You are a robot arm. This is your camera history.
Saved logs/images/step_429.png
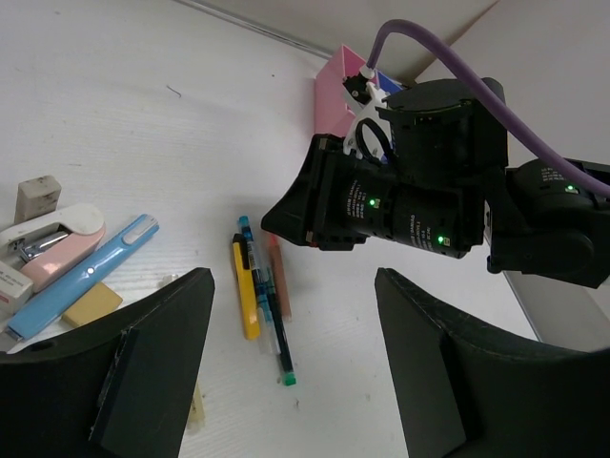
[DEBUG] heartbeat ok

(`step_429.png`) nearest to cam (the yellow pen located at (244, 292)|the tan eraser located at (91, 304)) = The tan eraser.
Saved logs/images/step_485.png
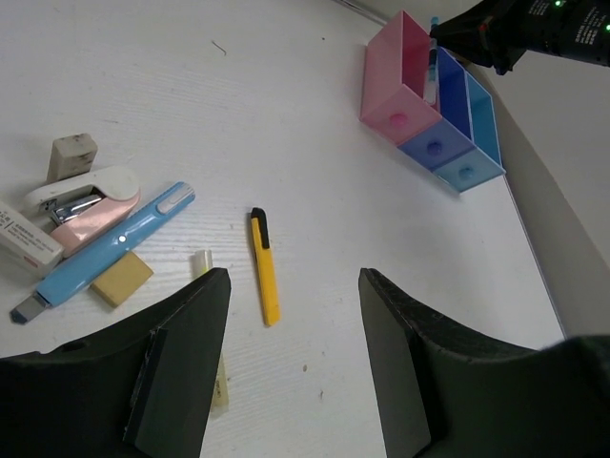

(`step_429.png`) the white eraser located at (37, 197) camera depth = 9.1 inches.
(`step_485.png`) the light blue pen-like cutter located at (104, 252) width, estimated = 0.8 inches.
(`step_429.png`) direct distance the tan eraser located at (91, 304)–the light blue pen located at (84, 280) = 0.7 inches.
